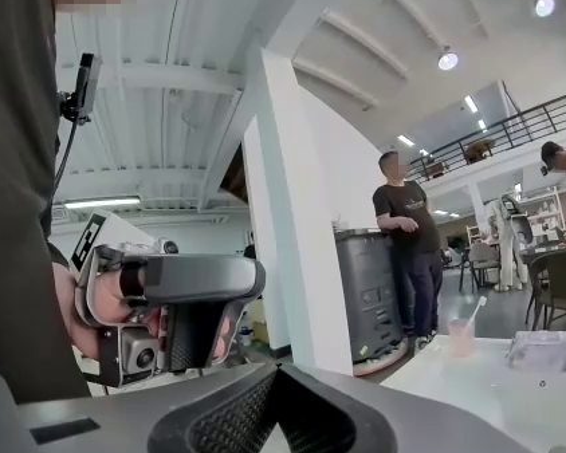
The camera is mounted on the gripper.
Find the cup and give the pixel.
(460, 338)

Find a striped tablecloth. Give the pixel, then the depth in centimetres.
The camera can't see the striped tablecloth from here.

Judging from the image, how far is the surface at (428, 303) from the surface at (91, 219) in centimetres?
Between the surface at (428, 303) and the surface at (91, 219), the distance is 170.0 cm.

